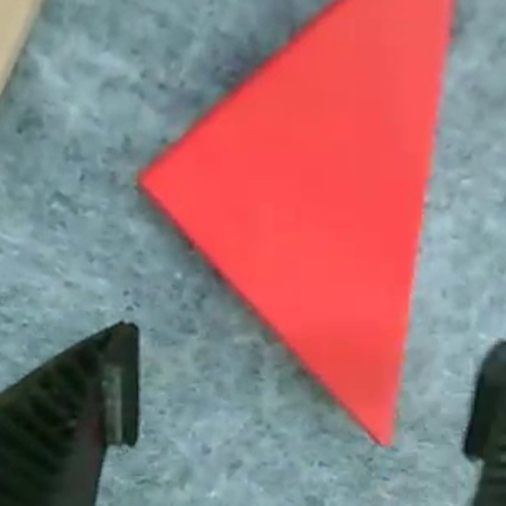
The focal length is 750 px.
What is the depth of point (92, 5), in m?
0.13
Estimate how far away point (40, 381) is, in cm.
10.6
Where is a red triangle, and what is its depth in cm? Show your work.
Location: (295, 183)
Edges: (185, 136), (427, 171)
Size in pixels = sqrt((427 - 185)^2 + (171 - 136)^2) = 245 px
Physical size ≈ 4.1 cm
Depth = focal length * physical size / size in pixels = 750 * 4.1 / 245 = 12.6 cm
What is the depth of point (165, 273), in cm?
14.5
